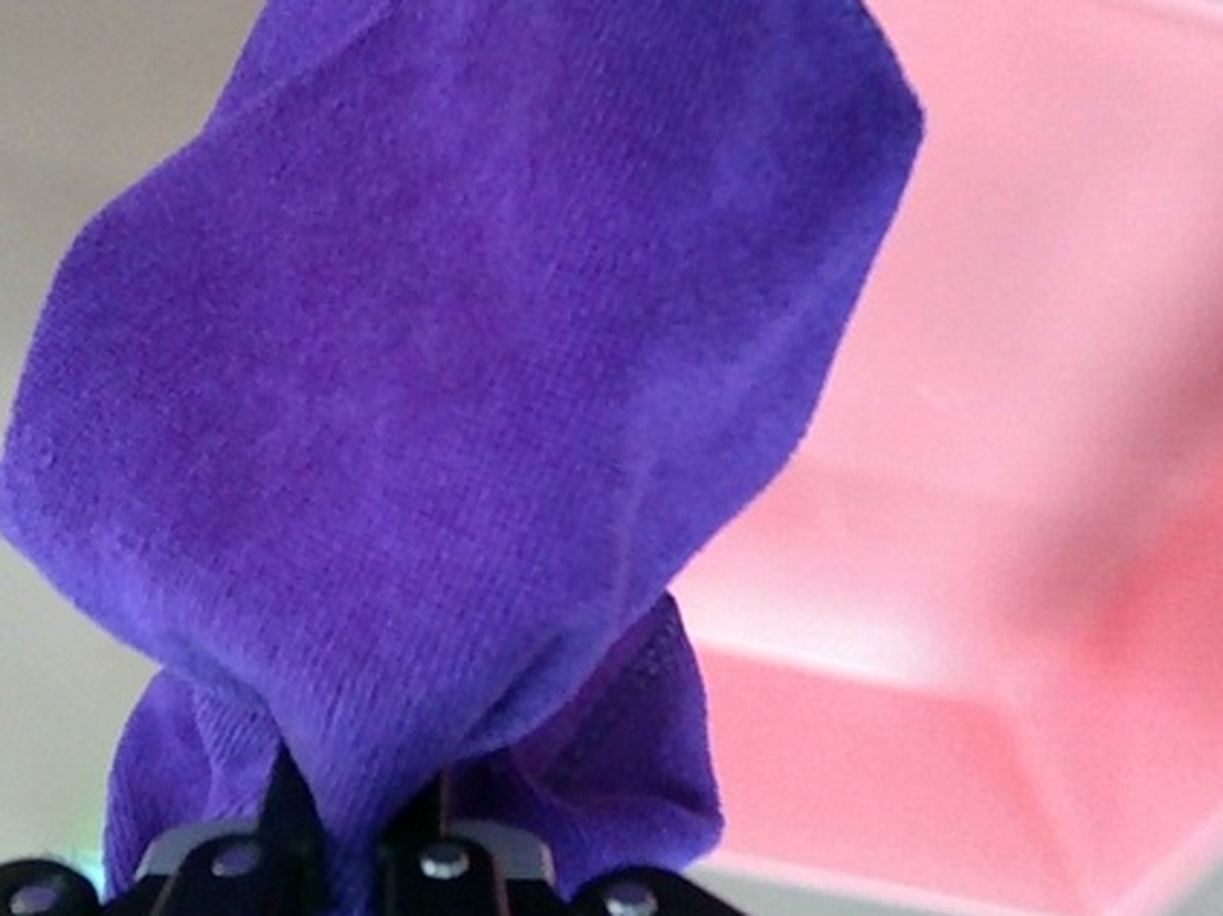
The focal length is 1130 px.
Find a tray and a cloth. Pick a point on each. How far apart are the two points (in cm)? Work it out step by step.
Tray: pixel (1079, 543), depth ≈ 43.8 cm
Cloth: pixel (470, 398), depth ≈ 12.9 cm
Gap in the image plane ≈ 25.4 cm
Depth gap = 43.8 - 12.9 = 30.9 cm
Straight-line distance = √(gap in the image plane² + depth gap²) = √(25.4² + 30.9²) = 40.0 cm
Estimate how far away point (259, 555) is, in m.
0.127
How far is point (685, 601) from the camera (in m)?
0.471
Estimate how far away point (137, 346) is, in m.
0.130
